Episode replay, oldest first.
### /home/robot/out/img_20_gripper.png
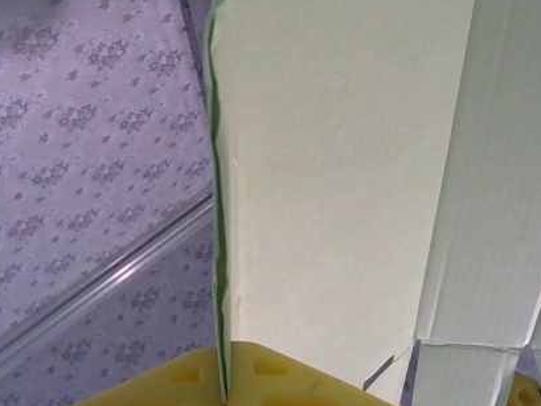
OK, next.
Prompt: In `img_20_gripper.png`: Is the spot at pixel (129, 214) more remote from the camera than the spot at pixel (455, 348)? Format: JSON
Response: {"value": true}

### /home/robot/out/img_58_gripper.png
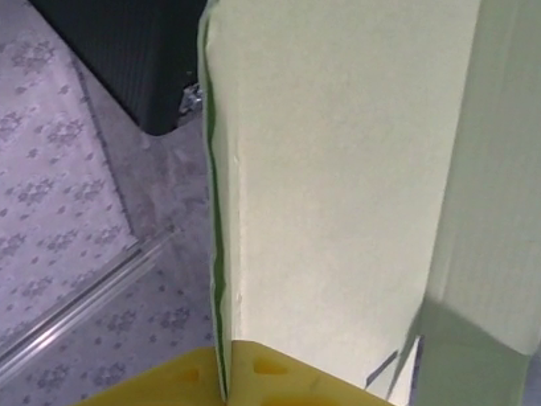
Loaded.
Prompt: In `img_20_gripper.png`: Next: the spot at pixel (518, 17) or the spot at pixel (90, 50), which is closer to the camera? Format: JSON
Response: {"value": "spot at pixel (518, 17)"}

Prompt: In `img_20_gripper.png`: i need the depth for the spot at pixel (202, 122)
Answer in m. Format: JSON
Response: {"value_m": 0.76}

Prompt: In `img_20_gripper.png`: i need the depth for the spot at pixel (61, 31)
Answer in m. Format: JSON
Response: {"value_m": 0.51}

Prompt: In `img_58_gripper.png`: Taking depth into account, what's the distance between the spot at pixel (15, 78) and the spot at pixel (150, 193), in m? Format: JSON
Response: {"value_m": 0.20}

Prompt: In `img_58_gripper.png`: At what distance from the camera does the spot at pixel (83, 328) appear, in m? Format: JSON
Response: {"value_m": 0.81}

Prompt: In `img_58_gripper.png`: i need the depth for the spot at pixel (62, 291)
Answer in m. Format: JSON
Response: {"value_m": 0.80}

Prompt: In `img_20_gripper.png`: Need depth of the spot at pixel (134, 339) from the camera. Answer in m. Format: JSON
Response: {"value_m": 0.80}

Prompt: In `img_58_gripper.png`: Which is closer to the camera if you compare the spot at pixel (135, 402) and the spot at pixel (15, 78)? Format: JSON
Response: {"value": "spot at pixel (135, 402)"}

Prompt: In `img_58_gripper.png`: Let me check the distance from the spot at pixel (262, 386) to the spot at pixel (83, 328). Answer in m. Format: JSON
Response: {"value_m": 0.81}

